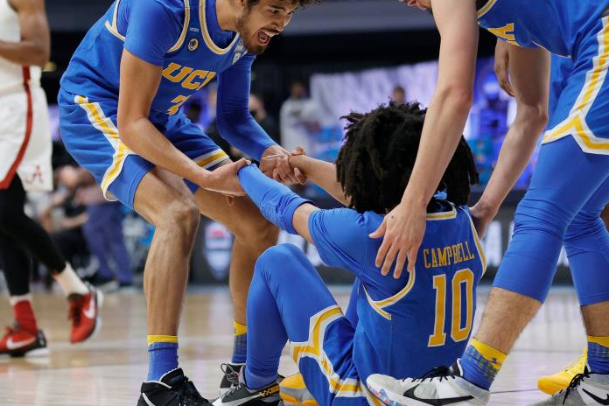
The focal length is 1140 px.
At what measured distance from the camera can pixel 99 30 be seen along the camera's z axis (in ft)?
13.1

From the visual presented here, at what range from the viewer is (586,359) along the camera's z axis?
3393 mm

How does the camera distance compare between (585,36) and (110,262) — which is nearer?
(585,36)

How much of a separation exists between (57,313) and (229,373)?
212 inches

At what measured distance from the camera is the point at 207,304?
365 inches

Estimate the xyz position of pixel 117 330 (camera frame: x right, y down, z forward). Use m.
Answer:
(-1.16, 0.79, 7.05)

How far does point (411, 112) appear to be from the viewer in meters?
3.00

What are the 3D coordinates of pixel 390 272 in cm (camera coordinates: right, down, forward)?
(22, 17, 287)

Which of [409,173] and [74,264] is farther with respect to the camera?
[74,264]

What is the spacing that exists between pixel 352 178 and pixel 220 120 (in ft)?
3.98

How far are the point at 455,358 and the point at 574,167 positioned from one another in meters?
0.59

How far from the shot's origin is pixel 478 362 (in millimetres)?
2837

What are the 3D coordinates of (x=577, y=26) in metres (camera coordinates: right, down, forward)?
(0.71, -0.46, 2.95)

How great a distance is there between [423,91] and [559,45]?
1647 cm

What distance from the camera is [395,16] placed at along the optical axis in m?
19.9

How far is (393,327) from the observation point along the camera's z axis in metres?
2.92

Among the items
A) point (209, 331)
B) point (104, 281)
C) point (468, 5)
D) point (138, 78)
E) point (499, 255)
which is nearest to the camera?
point (468, 5)

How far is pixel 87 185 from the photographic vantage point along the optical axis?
41.5ft

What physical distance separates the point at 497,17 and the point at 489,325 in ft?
2.65

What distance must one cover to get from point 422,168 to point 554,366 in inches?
83.3

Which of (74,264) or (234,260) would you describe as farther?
(74,264)

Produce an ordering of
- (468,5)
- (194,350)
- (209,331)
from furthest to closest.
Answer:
(209,331) → (194,350) → (468,5)

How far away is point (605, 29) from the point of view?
2.90 metres
